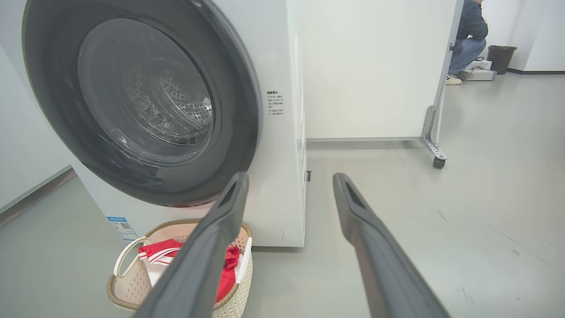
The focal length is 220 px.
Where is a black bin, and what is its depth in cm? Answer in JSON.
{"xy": [501, 53], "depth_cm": 203.9}
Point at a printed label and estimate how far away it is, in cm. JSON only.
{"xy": [275, 100], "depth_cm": 35.2}
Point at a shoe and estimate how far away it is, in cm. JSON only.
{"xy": [456, 82], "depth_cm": 186.3}
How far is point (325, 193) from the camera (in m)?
0.743
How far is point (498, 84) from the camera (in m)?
1.781
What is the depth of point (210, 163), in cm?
39.3
